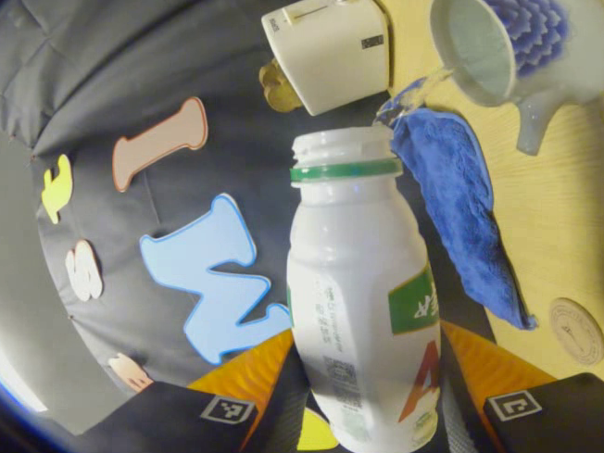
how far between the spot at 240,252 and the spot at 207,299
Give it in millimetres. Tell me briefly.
Somewhere around 155 millimeters.
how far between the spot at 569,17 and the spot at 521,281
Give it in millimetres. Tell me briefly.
Somewhere around 341 millimeters.
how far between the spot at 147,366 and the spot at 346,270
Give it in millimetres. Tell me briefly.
Somewhere around 912 millimeters.
